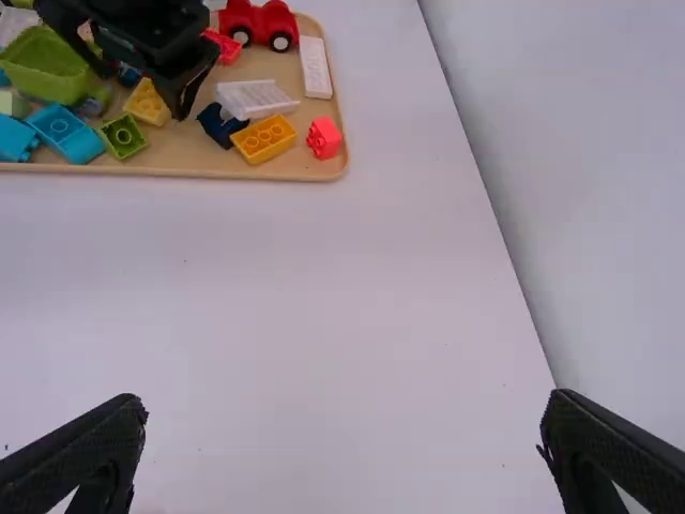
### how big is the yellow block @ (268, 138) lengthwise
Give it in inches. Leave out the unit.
2.4

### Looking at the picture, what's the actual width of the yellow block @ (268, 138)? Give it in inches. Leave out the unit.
1.6

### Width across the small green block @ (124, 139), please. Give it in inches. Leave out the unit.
1.3

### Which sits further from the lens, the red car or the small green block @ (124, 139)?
red car

